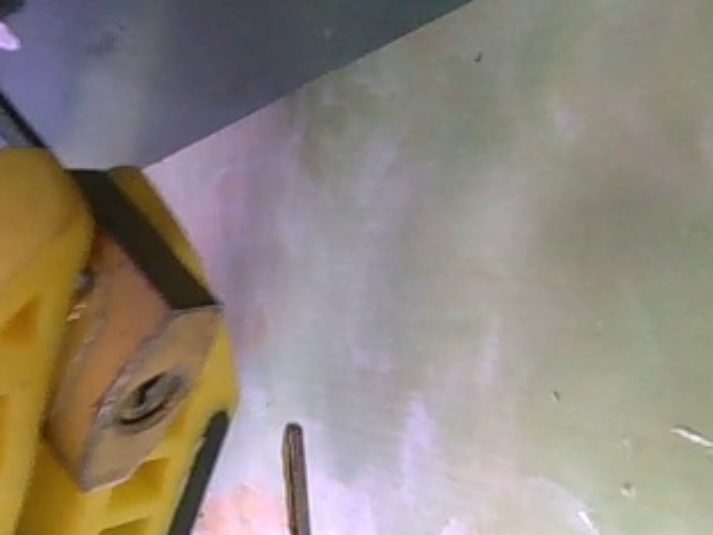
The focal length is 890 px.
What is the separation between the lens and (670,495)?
4.91 inches

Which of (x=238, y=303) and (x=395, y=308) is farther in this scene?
(x=238, y=303)

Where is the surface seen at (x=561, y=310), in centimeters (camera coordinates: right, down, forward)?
(3.2, 0.7, 14.3)

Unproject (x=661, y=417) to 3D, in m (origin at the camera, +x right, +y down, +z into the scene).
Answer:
(0.042, 0.021, 0.126)

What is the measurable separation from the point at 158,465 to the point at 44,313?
1.43 inches

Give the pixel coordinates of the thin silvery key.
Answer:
[297, 508]

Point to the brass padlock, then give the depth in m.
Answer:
(128, 356), 0.096 m

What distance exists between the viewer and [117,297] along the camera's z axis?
0.319ft

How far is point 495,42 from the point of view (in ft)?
0.512

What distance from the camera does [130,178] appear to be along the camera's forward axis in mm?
110

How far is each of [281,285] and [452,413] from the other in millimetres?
78

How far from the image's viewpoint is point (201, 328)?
0.100 metres

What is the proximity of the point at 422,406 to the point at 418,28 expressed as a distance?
0.074 meters

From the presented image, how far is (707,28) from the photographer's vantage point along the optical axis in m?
0.119

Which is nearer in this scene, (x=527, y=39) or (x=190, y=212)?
(x=527, y=39)

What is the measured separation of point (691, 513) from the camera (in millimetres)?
122

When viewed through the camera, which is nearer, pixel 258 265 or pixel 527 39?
pixel 527 39

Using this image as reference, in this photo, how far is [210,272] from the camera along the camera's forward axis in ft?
0.907

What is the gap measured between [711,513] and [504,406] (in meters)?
0.043
